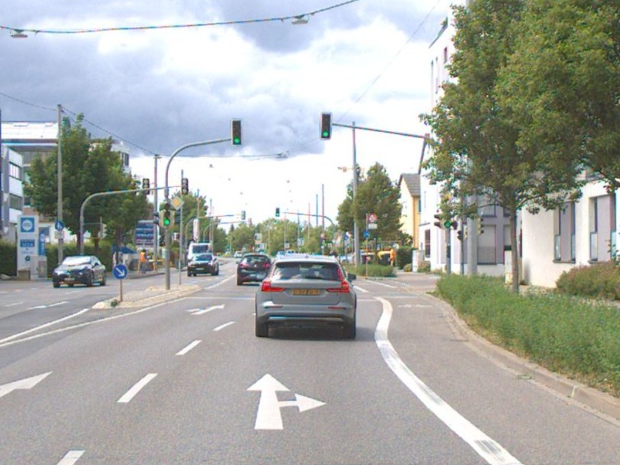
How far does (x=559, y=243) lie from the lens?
2025 inches

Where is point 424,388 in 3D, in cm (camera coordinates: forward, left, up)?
(1437, -132, -173)

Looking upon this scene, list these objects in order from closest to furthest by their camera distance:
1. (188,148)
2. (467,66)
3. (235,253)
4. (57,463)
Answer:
(57,463), (467,66), (188,148), (235,253)

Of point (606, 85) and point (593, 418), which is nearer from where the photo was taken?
point (593, 418)

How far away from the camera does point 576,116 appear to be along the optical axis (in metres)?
19.8

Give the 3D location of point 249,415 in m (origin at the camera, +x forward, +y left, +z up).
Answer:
(11.64, 0.57, -1.65)

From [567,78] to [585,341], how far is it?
4.05 metres

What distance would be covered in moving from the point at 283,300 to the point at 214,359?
3.93 metres

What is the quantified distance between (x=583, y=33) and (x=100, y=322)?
14.0 metres

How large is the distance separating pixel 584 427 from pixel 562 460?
6.62 feet

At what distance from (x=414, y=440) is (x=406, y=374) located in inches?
224

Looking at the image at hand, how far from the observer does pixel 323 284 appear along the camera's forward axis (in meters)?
21.5

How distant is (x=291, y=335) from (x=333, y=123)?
969 inches

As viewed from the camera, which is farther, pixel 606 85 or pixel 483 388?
pixel 606 85

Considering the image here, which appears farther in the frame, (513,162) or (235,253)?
(235,253)

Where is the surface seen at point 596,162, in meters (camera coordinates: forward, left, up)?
(18.09, -4.19, 0.97)

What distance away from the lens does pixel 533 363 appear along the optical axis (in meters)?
16.5

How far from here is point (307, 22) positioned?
4121 centimetres

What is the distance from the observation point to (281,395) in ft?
44.0

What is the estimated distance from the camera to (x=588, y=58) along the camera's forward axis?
16667mm

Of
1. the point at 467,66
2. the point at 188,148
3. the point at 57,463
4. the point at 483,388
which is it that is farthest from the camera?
the point at 188,148

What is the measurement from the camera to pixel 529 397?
13.6 metres

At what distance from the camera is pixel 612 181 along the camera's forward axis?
18481 mm
